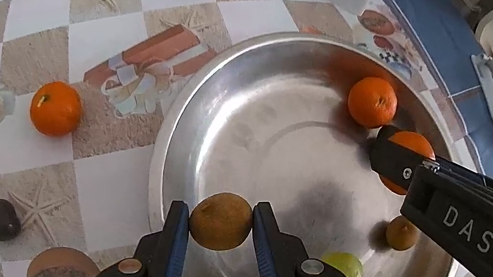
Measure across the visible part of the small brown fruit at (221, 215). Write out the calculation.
Physical size ~ 2.5 cm
Opposite edges: (221, 192), (221, 251)
Size in the image = 251 - 192 = 59 px
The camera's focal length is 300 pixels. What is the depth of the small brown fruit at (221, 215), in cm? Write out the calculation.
Distance = focal length * physical size / size in the image = 300 * 2.5 / 59 = 12.7 cm
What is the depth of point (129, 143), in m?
0.194
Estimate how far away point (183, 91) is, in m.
0.179
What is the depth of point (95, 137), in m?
0.193
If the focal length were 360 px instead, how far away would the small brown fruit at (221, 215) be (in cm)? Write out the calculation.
Distance = focal length * physical size / size in the image = 360 * 2.5 / 59 = 15.3 cm
